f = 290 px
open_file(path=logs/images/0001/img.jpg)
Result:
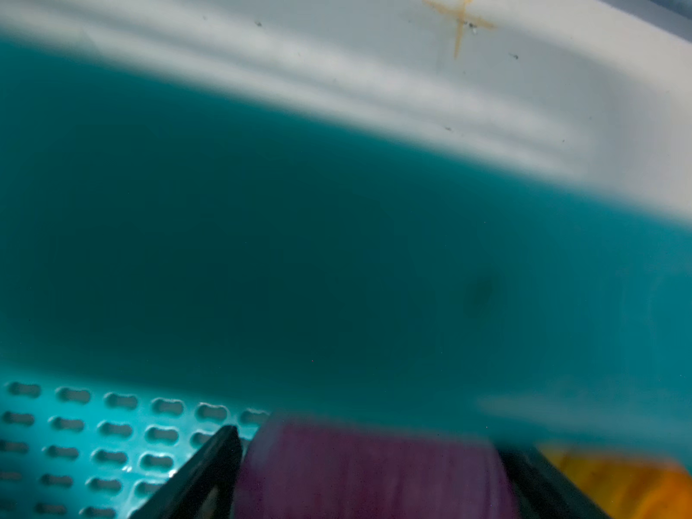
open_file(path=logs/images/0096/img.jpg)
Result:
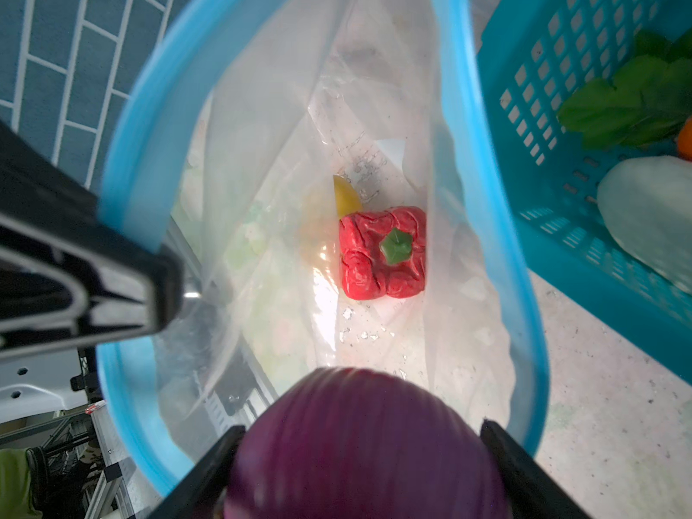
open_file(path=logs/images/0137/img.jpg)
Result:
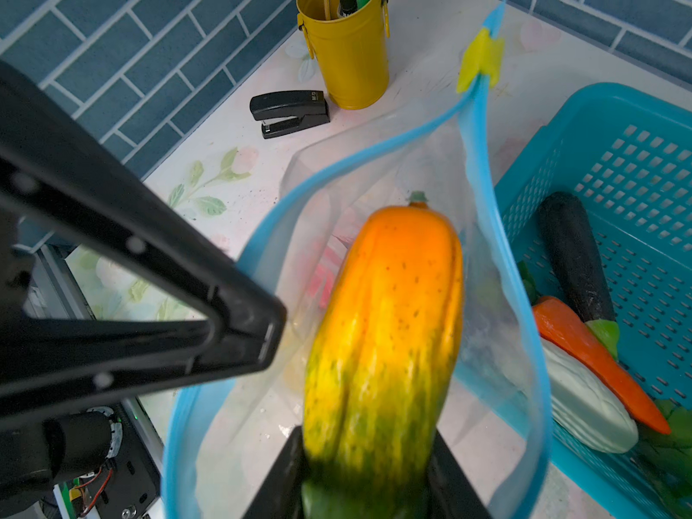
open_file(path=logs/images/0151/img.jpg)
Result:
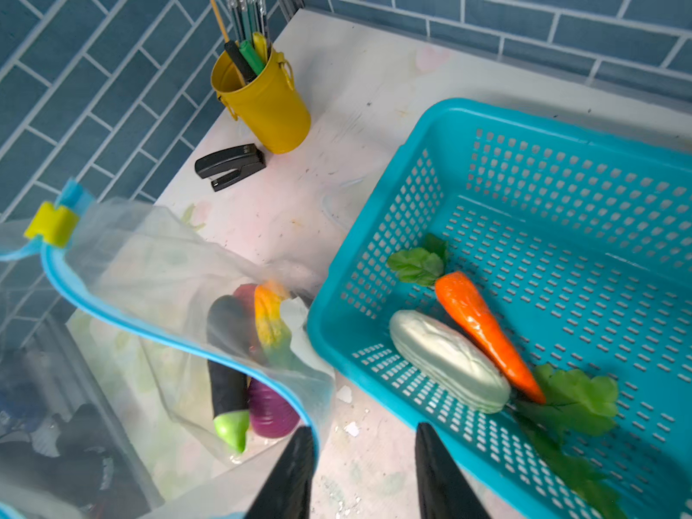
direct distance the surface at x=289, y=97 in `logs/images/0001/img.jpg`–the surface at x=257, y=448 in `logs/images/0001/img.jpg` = 115 mm
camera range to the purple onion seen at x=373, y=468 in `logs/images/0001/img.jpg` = 62 mm
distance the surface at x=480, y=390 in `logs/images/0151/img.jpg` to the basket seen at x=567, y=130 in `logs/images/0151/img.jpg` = 223 mm
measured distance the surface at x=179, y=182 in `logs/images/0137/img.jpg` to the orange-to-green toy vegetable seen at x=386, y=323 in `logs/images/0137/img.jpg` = 489 mm
